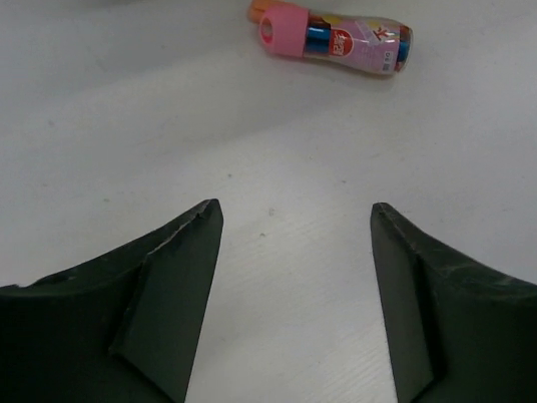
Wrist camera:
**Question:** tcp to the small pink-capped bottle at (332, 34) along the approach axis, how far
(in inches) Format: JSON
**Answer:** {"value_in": 8.7}

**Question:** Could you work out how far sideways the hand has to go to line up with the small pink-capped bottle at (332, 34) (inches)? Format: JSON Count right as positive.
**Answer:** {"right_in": 0.9}

